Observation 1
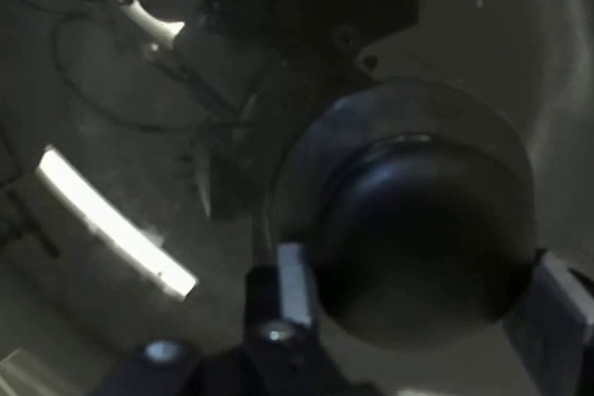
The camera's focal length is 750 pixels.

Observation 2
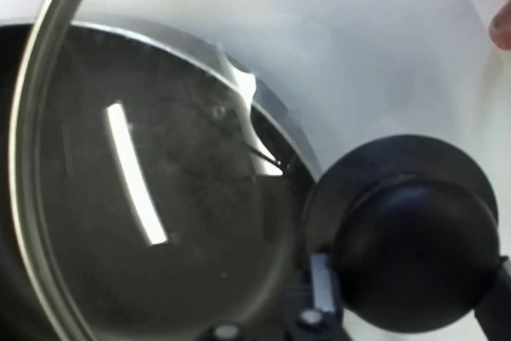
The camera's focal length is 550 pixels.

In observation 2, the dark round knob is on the right.
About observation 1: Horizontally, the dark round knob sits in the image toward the right.
